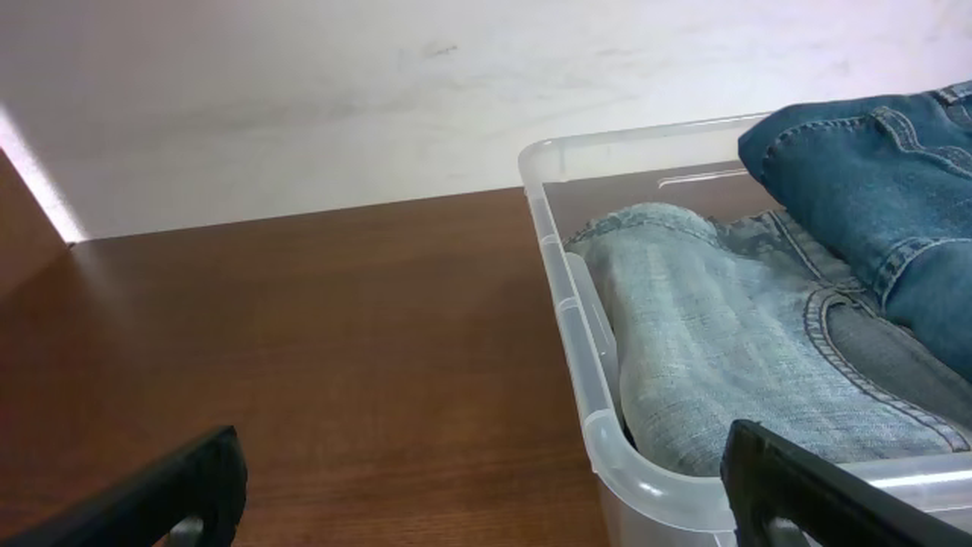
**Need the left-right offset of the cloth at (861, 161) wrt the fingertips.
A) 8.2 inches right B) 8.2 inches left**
A

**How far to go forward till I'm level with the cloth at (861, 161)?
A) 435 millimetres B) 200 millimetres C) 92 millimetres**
B

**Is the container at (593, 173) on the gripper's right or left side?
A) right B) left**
A

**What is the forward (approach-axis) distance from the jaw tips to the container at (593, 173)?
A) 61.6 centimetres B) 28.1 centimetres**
B

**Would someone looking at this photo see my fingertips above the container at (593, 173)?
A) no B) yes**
A

